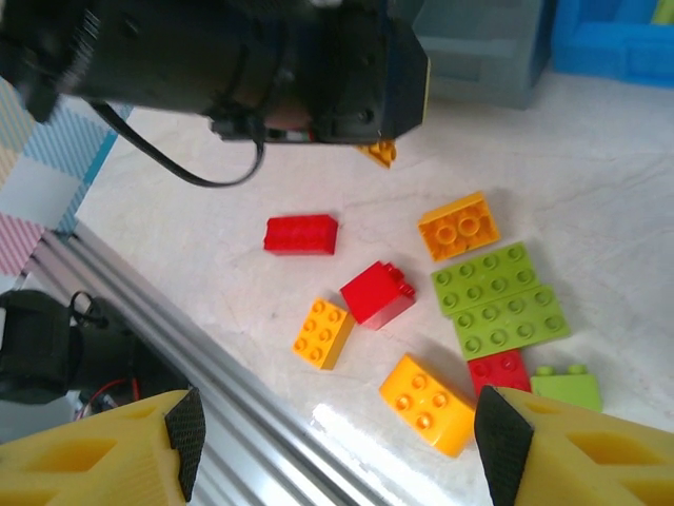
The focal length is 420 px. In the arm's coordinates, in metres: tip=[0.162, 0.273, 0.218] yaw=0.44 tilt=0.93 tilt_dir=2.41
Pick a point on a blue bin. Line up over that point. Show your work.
Blue bin: at (602, 37)
Going straight down, the gripper lands at: (490, 411)
Gap right in the image ≈ 0.101 m
Gap up in the image ≈ 0.201 m
Image right, in the arm's axes = (cos(yaw), sin(yaw)) = (cos(0.44), sin(0.44)) = (0.905, 0.426)
Image up, in the arm's axes = (-sin(yaw), cos(yaw)) = (-0.426, 0.905)
Move = gap right × image right + gap up × image up = 0.101 × (0.905, 0.426) + 0.201 × (-0.426, 0.905) = (0.006, 0.225) m
New position = tip + move = (0.162, 0.273) + (0.006, 0.225) = (0.168, 0.498) m
Distance to move = √(0.006² + 0.225²) = 0.225 m
Lined up to begin with (within 0.02 m)? 0.225 ≥ 0.02, so no
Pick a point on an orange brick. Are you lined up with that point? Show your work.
Orange brick: at (440, 415)
Going straight down, the gripper lands at: (490, 411)
Gap right in the image ≈ -0.022 m
Gap up in the image ≈ -0.002 m
Image right, in the arm's axes = (cos(yaw), sin(yaw)) = (cos(0.44), sin(0.44)) = (0.905, 0.426)
Image up, in the arm's axes = (-sin(yaw), cos(yaw)) = (-0.426, 0.905)
Move = gap right × image right + gap up × image up = -0.022 × (0.905, 0.426) + (-0.002) × (-0.426, 0.905) = (-0.019, -0.011) m
New position = tip + move = (0.162, 0.273) + (-0.019, -0.011) = (0.143, 0.262) m
Distance to move = √((-0.019)² + (-0.011)²) = 0.022 m
Lined up (within 0.02 m)? 0.022 ≥ 0.02, so no
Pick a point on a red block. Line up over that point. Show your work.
Red block: at (377, 295)
Going straight down, the gripper lands at: (490, 411)
Gap right in the image ≈ -0.060 m
Gap up in the image ≈ 0.077 m
Image right, in the arm's axes = (cos(yaw), sin(yaw)) = (cos(0.44), sin(0.44)) = (0.905, 0.426)
Image up, in the arm's axes = (-sin(yaw), cos(yaw)) = (-0.426, 0.905)
Move = gap right × image right + gap up × image up = -0.060 × (0.905, 0.426) + 0.077 × (-0.426, 0.905) = (-0.087, 0.044) m
New position = tip + move = (0.162, 0.273) + (-0.087, 0.044) = (0.075, 0.317) m
Distance to move = √((-0.087)² + 0.044²) = 0.097 m
Lined up to begin with (within 0.02 m)? 0.097 ≥ 0.02, so no
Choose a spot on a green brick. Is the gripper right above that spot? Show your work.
Green brick: at (520, 320)
Going straight down, the gripper lands at: (490, 411)
Gap right in the image ≈ 0.029 m
Gap up in the image ≈ 0.052 m
Image right, in the arm's axes = (cos(yaw), sin(yaw)) = (cos(0.44), sin(0.44)) = (0.905, 0.426)
Image up, in the arm's axes = (-sin(yaw), cos(yaw)) = (-0.426, 0.905)
Move = gap right × image right + gap up × image up = 0.029 × (0.905, 0.426) + 0.052 × (-0.426, 0.905) = (0.004, 0.059) m
New position = tip + move = (0.162, 0.273) + (0.004, 0.059) = (0.166, 0.332) m
Distance to move = √(0.004² + 0.059²) = 0.059 m
Lined up (within 0.02 m)? 0.059 ≥ 0.02, so no
